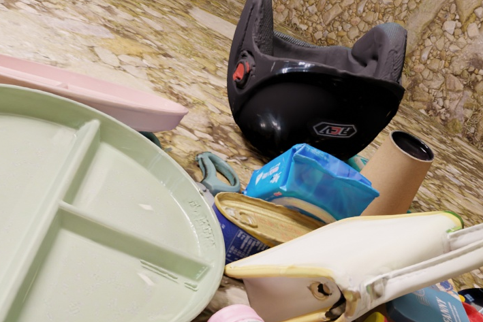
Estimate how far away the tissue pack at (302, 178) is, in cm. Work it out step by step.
Edge pixels: (256, 169), (366, 208)
Real size ≈ 11.7 cm
Size in pixels = √((366 - 256)² + (208 - 169)²) = 117 px
Focal length ≈ 630 px
Distance = focal length × real size / size in pixels = 630 × 11.7 / 117 = 63.0 cm
